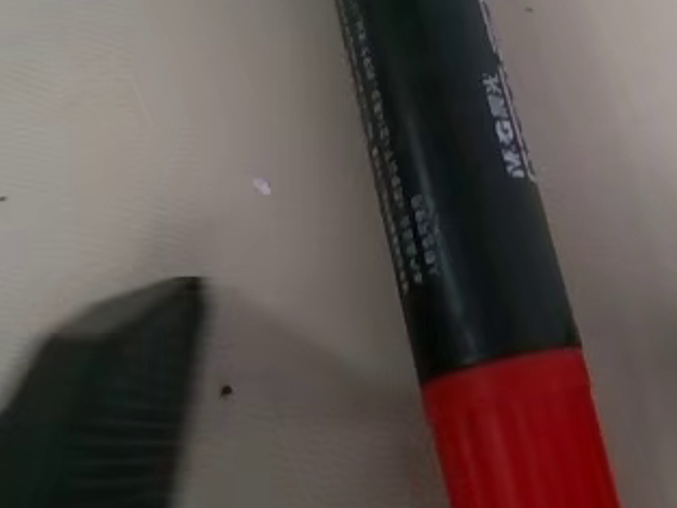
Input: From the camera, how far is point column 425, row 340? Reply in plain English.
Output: The distance from the camera to point column 425, row 340 is 90 mm.
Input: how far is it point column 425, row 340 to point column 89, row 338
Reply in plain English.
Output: Point column 425, row 340 and point column 89, row 338 sit about 33 mm from each other.
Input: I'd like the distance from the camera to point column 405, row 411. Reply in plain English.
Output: Point column 405, row 411 sits 102 mm from the camera.
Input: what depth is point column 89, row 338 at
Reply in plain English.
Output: Seen from the camera, point column 89, row 338 lies at a depth of 79 mm.
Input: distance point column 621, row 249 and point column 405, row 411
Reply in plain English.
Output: The distance separating point column 621, row 249 and point column 405, row 411 is roughly 34 mm.
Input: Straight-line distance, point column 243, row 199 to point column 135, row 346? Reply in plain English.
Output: The vector from point column 243, row 199 to point column 135, row 346 has a length of 32 mm.
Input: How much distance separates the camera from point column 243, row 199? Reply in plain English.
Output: From where the picture was taken, point column 243, row 199 is about 109 mm away.
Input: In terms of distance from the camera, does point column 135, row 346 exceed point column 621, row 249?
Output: no
